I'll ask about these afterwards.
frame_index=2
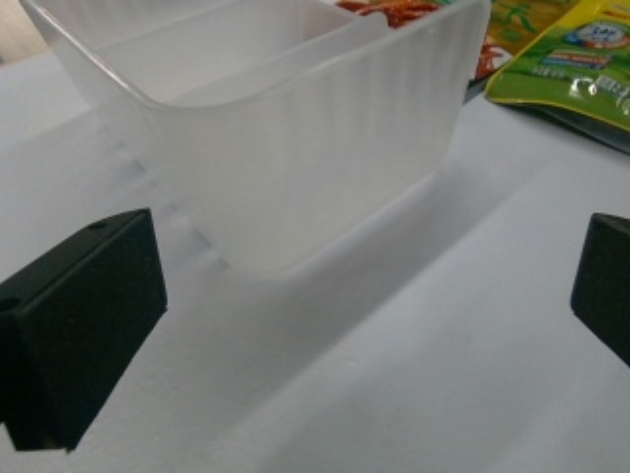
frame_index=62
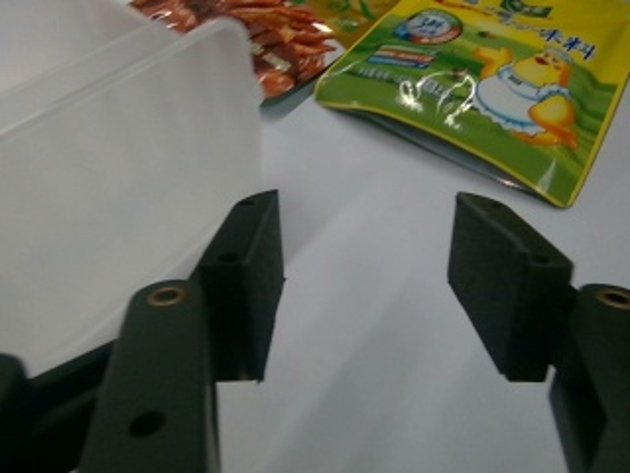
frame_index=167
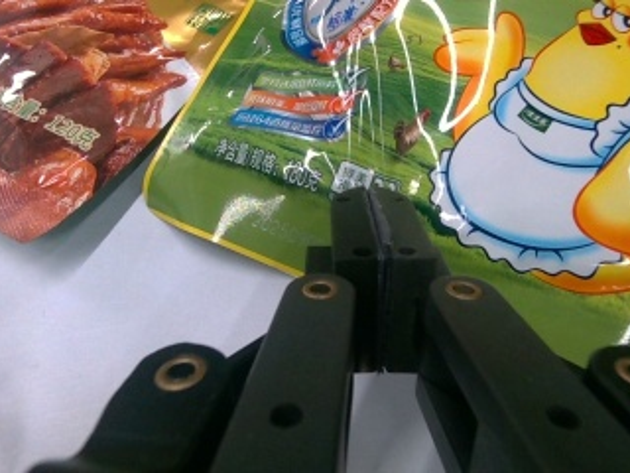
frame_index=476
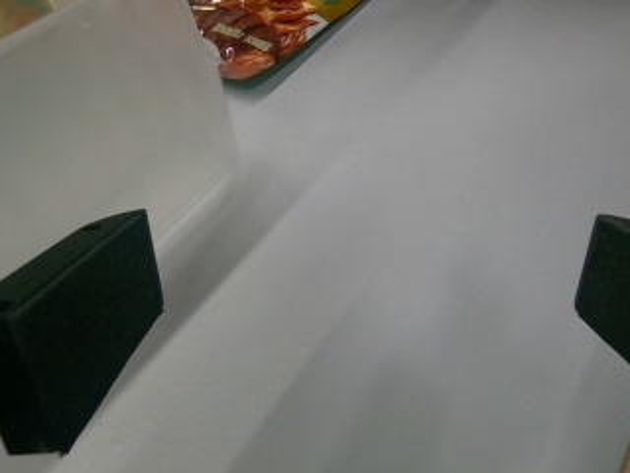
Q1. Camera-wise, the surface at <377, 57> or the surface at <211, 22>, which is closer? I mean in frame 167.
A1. the surface at <377, 57>

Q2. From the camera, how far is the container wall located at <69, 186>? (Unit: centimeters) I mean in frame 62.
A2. around 12.0 cm

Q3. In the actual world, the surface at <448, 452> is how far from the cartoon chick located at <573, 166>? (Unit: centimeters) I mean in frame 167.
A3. around 7.0 cm

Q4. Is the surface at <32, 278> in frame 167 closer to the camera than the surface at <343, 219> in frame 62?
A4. yes

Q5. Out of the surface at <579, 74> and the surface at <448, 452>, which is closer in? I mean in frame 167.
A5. the surface at <448, 452>

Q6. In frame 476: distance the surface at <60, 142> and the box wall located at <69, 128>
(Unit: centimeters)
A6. around 0.5 cm

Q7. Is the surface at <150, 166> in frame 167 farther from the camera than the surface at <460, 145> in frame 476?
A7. no

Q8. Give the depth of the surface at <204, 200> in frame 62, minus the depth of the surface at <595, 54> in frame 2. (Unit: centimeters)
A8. -6.6 cm

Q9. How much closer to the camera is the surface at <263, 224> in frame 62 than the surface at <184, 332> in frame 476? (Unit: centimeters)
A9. 6.2 cm

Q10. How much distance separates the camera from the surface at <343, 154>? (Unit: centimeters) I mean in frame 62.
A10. around 22.5 cm

